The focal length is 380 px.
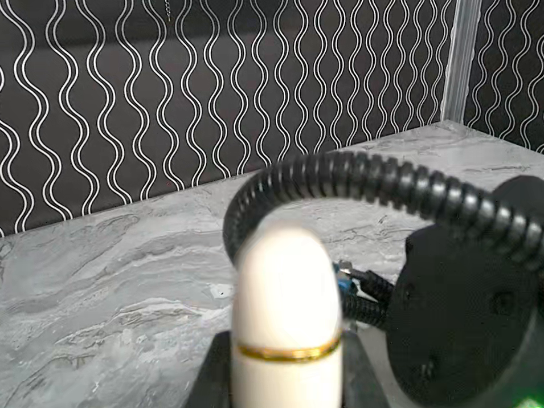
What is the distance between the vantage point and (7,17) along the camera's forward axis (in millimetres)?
452

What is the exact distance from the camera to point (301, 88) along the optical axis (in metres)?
0.684

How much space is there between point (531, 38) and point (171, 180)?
734 millimetres

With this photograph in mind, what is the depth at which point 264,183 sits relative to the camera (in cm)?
8.1

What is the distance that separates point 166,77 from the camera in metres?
0.567

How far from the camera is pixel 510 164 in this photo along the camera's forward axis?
2.163 feet

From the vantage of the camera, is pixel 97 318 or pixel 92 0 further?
pixel 92 0

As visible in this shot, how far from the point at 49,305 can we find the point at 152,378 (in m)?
0.150

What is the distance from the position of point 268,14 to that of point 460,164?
418 mm

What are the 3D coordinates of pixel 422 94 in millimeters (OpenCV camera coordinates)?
(351, -239, 841)

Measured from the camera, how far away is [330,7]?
645 mm

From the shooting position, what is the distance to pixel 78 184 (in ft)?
1.881

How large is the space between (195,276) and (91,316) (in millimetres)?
104

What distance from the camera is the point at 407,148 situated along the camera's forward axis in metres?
0.735

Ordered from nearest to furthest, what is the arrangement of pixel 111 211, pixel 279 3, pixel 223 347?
pixel 223 347
pixel 111 211
pixel 279 3

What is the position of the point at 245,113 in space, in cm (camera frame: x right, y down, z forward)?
(-4.5, -15.1, 65.3)

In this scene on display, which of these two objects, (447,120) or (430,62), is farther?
(447,120)

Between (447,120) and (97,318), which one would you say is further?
(447,120)

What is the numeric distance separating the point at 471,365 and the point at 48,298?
1.425 ft

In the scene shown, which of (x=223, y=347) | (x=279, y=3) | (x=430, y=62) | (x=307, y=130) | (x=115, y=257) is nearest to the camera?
(x=223, y=347)

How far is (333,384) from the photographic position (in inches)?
2.93

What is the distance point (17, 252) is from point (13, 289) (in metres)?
0.069

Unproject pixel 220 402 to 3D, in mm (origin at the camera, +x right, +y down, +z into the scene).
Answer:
(-9, 31, 72)
